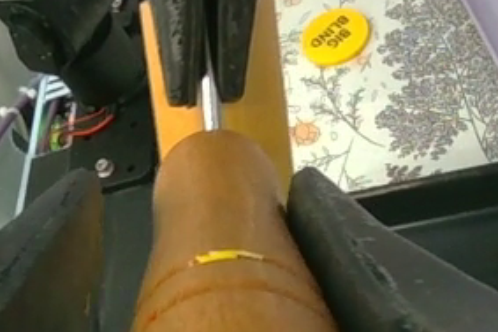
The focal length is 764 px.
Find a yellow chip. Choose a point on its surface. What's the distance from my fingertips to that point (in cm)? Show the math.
Where the fingertips would meet: at (193, 181), depth ≈ 14.9 cm
Yellow chip: at (339, 35), depth ≈ 54.9 cm
Ahead = object depth - fingertip depth = 54.9 - 14.9 = 40.0 cm
Right of the fingertips ≈ 10.3 cm
Down from the fingertips ≈ -5.6 cm
Straight-line distance = √(ahead² + right² + down²) = √(40.0² + 10.3² + (-5.6)²) = 41.7 cm
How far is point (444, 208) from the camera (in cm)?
43.0
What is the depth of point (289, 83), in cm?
54.6
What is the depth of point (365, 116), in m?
0.501
